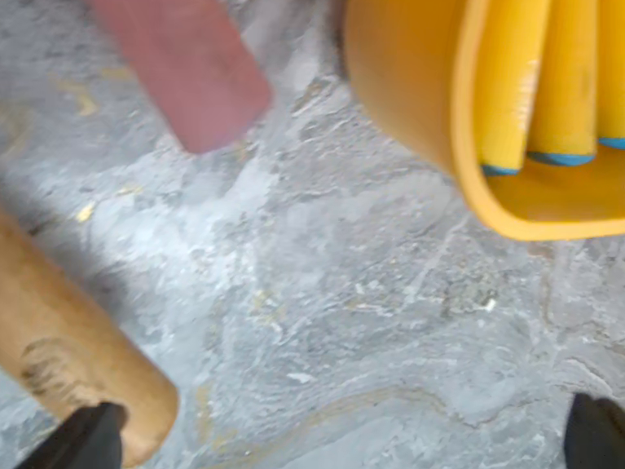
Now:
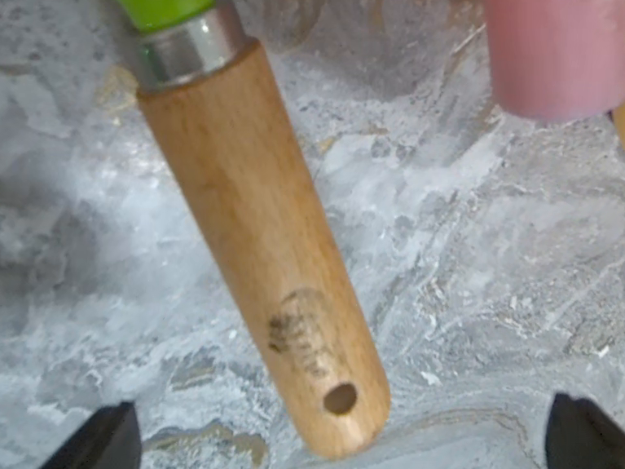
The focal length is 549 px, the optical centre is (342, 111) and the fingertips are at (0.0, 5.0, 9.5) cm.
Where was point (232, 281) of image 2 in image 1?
out of view
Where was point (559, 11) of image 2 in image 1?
[166, 73]
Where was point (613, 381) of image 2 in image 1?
[518, 328]
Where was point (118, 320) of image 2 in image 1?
out of view
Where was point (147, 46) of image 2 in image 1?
out of view
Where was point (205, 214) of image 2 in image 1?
out of view
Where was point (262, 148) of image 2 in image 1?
out of view
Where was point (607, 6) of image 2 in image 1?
[204, 57]
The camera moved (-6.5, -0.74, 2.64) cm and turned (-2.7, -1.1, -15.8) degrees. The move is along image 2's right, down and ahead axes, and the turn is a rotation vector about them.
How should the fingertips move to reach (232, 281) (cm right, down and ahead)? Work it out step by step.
Same point in image 1: out of view, so can't triangulate
Estimated depth ≈ 9.3 cm
Right of the camera ≈ -1.9 cm
Down from the camera ≈ 2.7 cm
Offset = (right, down, depth) − fingertips = (-1.9, 2.7, 9.3) − (0.0, 5.0, 9.5) = (-1.9, -2.3, -0.2) cm
Between the fingers? no
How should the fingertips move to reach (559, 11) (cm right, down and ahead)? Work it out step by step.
Same point in image 1: (166, 73)
Lens distortion: small
Corrected for the turn = (166, 73) rotated by (2.7, 1.1, 15.8) degrees = (197, 2)
Shift in x = 197 − 559 = -362 px
Pixels from centre = 197 − 342 = -145 px
Depth = (focal length × move right − pixels from centre × move ahead) / shift = (549 × (-6.5) − (-145) × 2.64) / (-362) = (-3568.5 − (-382.8)) / (-362) = -3185.7 / (-362) = 8.8 cm
Right of the camera = (x − centre x) × depth / focal length = (559 − 342) × 8.8 / 549 = 3.5 cm
Down from the camera = (y − centre y) × depth / focal length = (11 − 111) × 8.8 / 549 = -1.6 cm
Offset = (right, down, depth) − fingertips = (3.5, -1.6, 8.8) − (0.0, 5.0, 9.5) = (3.5, -6.6, -0.7) cm
Between the fingers? no
